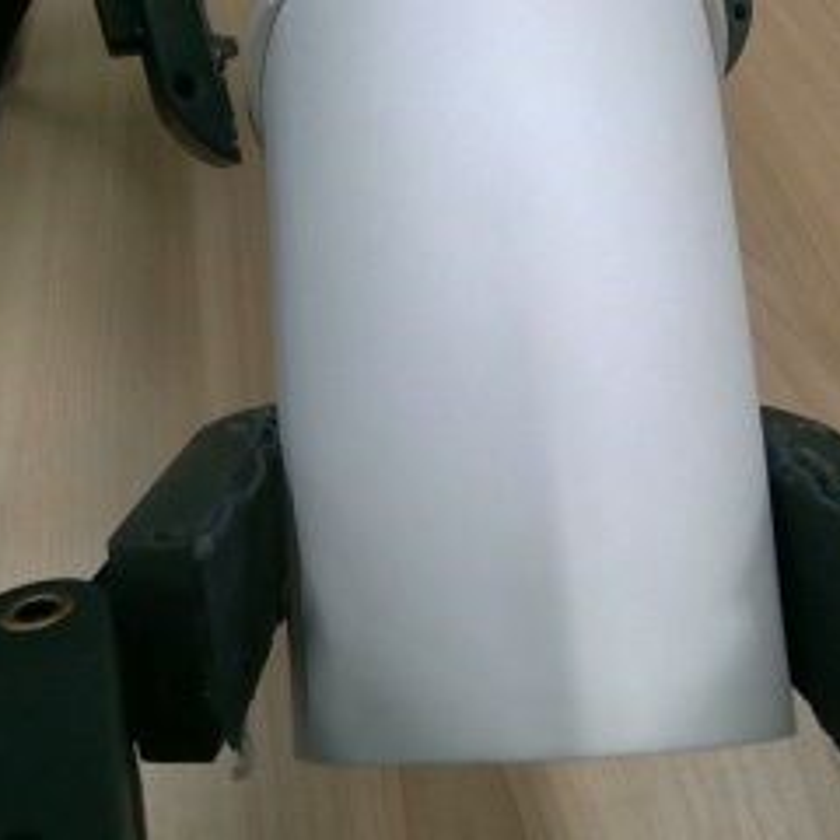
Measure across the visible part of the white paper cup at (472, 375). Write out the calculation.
Actual span ≈ 5.3 cm
Opposite edges: (278, 390), (749, 355)
Span in the image = √((749 - 278)² + (390 - 355)²) = 472 px
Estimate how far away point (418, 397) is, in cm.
7.6
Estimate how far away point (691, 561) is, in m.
0.07
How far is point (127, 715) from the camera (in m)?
0.06
